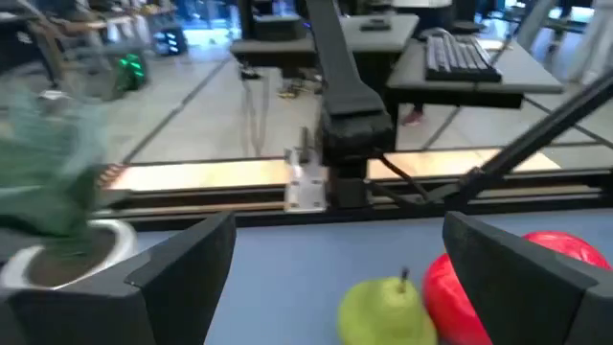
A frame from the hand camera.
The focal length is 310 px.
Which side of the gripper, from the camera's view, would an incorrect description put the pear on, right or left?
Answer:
left
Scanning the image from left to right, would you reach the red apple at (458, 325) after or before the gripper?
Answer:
after
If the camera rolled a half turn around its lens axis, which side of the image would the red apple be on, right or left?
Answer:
left
